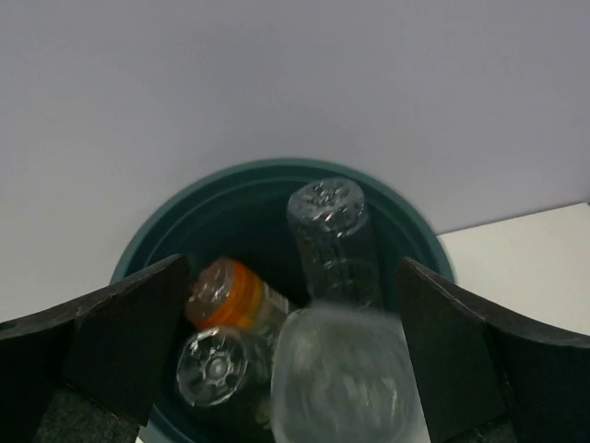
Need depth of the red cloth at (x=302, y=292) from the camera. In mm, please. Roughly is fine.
not found
Locate the bin and estimate the distance from the camera (mm).
(x=277, y=180), 303 mm
When you look at this picture and think about how far things are from the camera, which would you say is nearer, the surface at (x=57, y=329) or the surface at (x=419, y=90)?
surface at (x=57, y=329)
Find the distance between the surface at (x=277, y=135) and the camera. In mm, please. Roughly is fine.
339
At which pixel can you see a short orange bottle, and how far away, in mm?
(x=226, y=290), 285 mm
